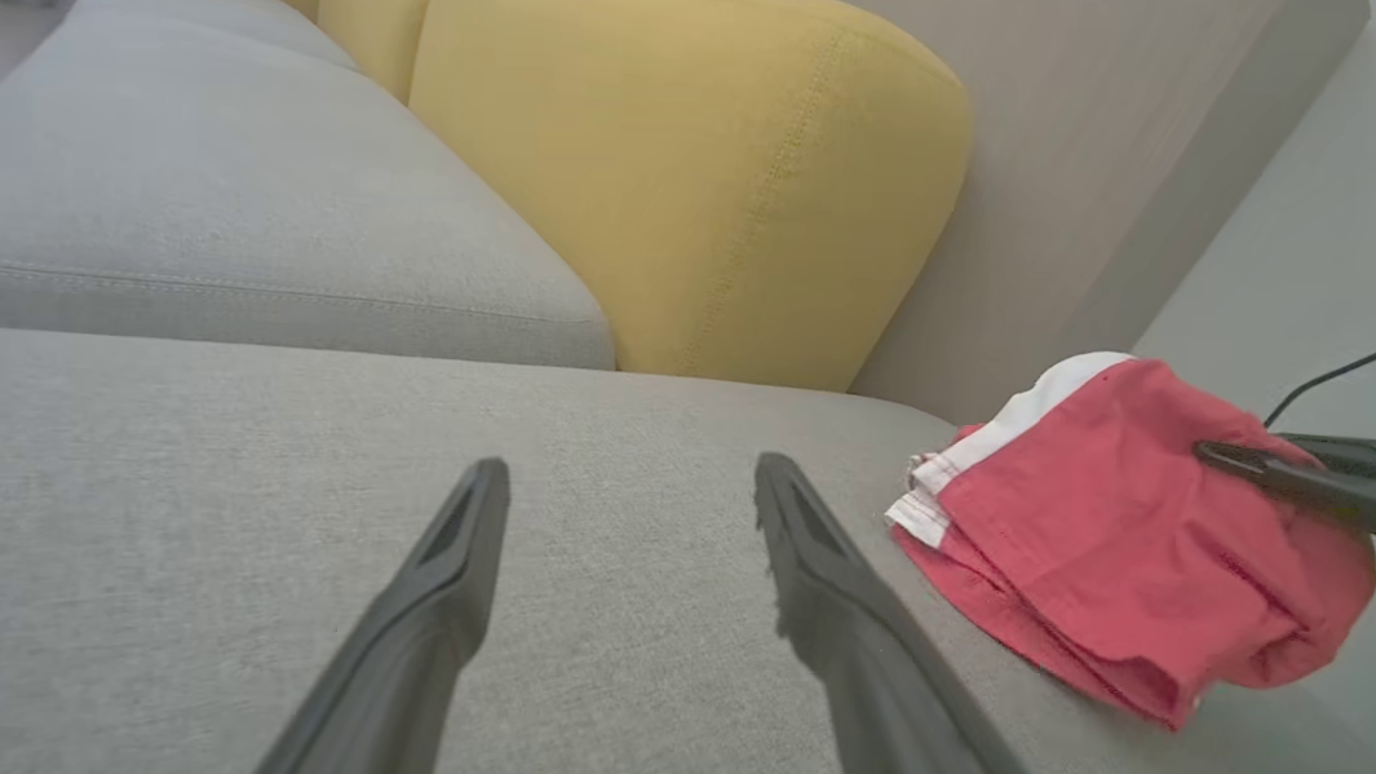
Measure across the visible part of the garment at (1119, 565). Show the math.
Physical size ≈ 16.0 cm
Endpoints: (1051, 673), (1226, 400)
Size in pixels = √((1226 - 1051)² + (673 - 400)²) = 324 px
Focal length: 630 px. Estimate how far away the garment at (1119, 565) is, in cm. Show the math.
Distance = focal length · physical size / size in pixels = 630 · 16.0 / 324 = 31.1 cm
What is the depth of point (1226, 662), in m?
0.256
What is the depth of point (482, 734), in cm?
17.3
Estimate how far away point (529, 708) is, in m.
0.184
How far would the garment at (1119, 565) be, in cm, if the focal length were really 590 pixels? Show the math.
Distance = focal length · physical size / size in pixels = 590 · 16.0 / 324 = 29.1 cm
